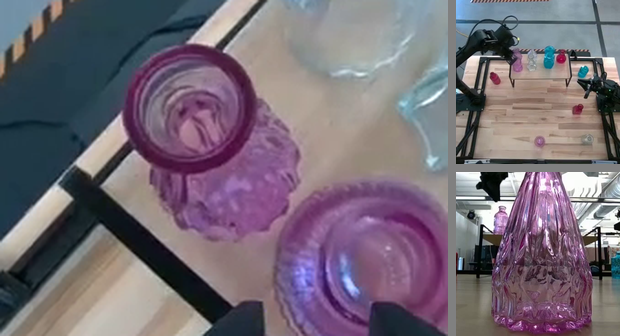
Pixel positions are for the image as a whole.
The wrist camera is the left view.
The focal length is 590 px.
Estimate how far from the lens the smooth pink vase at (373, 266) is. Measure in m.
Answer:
0.145 m
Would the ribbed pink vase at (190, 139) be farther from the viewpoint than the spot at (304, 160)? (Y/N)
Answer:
N
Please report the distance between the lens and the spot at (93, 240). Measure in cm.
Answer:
43.0 cm
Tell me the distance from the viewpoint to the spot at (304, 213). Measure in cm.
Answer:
16.1 cm
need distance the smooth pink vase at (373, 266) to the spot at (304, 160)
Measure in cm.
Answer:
12.9 cm
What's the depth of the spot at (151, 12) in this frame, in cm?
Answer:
135.2 cm
